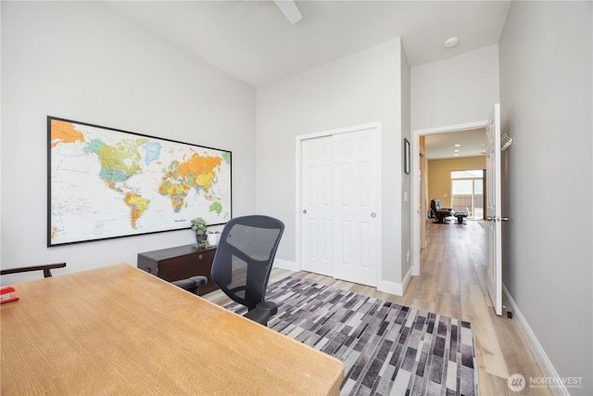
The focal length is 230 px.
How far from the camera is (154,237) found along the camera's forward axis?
256 cm

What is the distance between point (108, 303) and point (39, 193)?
1595mm

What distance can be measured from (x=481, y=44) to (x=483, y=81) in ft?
1.39

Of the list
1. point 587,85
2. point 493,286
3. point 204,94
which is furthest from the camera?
point 204,94

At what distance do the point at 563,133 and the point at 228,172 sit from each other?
10.8 feet

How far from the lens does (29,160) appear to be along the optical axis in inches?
70.6

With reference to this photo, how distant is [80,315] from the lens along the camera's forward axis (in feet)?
2.95

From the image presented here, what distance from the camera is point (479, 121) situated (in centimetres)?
288

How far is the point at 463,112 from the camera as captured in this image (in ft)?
9.78

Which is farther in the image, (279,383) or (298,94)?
(298,94)

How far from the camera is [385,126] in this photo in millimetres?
2736

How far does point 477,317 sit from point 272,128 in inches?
137

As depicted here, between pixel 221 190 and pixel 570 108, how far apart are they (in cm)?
332

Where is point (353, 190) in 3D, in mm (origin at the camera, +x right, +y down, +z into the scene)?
(760, -99, 3021)

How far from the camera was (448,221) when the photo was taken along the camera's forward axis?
942cm

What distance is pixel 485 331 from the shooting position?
6.30 ft

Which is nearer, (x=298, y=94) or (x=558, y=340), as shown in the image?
(x=558, y=340)

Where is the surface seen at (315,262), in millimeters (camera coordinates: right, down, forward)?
(284, 969, 3385)

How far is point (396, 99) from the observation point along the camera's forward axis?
8.75 ft

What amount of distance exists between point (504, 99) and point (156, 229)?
4.22 meters

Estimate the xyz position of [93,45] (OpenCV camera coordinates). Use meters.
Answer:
(-1.90, -1.42, 2.12)

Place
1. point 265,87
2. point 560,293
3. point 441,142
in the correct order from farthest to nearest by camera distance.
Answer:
point 441,142 → point 265,87 → point 560,293

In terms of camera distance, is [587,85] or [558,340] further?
[558,340]
